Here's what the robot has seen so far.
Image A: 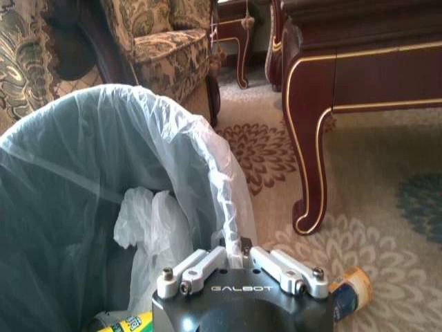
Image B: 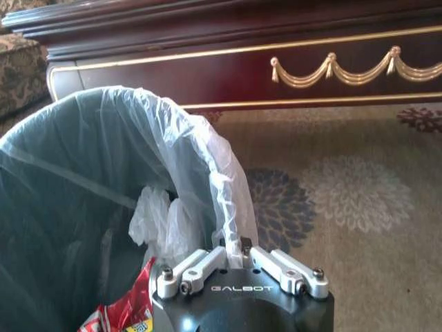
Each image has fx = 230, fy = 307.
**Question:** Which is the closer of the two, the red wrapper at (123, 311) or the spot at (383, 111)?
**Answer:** The red wrapper at (123, 311).

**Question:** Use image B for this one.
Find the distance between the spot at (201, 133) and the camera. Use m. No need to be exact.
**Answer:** ~0.20 m.

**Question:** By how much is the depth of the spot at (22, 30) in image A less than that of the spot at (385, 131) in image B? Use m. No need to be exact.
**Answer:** 0.62 m.

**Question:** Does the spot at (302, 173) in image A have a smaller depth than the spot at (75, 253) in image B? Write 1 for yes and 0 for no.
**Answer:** 0

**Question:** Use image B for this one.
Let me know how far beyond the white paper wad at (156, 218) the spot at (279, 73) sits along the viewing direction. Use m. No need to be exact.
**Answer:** ~0.20 m.

